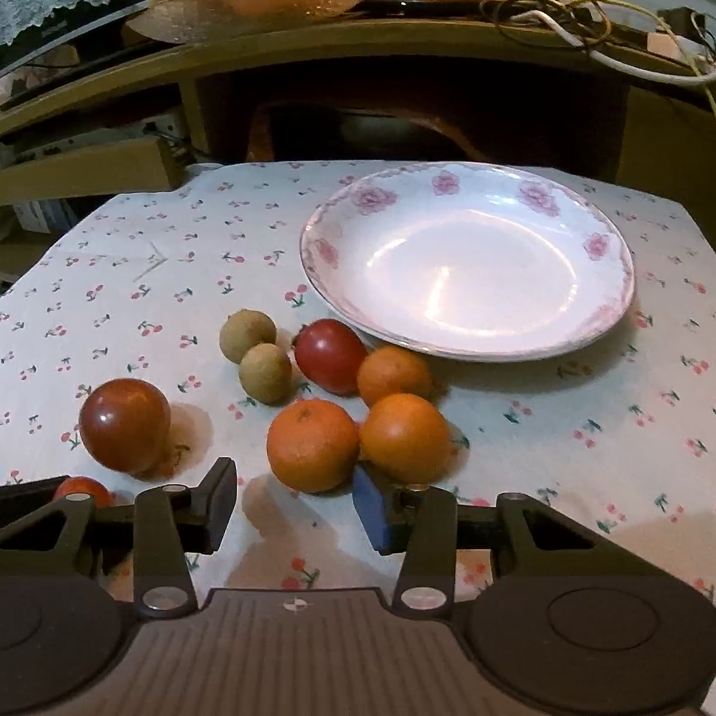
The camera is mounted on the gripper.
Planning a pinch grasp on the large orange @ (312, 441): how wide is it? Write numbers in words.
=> thirty-four millimetres
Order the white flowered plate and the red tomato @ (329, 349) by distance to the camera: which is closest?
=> the red tomato
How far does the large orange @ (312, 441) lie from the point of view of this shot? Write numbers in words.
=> one hundred fifty-three millimetres
